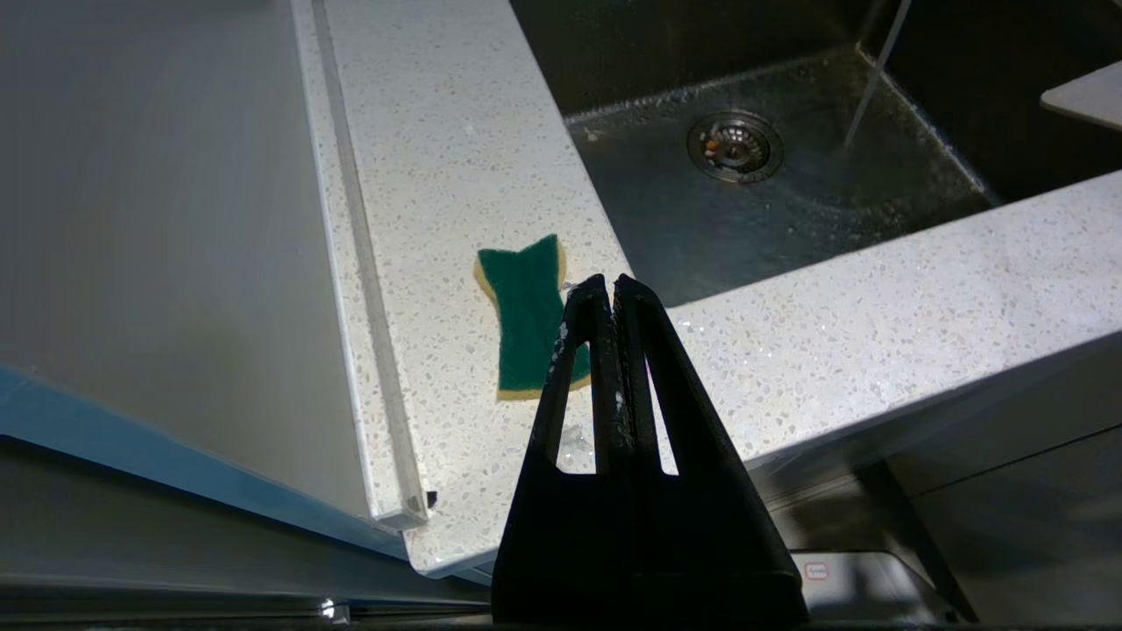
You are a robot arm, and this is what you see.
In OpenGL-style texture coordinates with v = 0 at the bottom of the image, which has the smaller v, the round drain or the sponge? the sponge
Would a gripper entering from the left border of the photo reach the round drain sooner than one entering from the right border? no
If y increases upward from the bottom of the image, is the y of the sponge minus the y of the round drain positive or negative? negative
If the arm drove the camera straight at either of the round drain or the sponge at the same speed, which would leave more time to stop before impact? the round drain
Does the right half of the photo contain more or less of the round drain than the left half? more
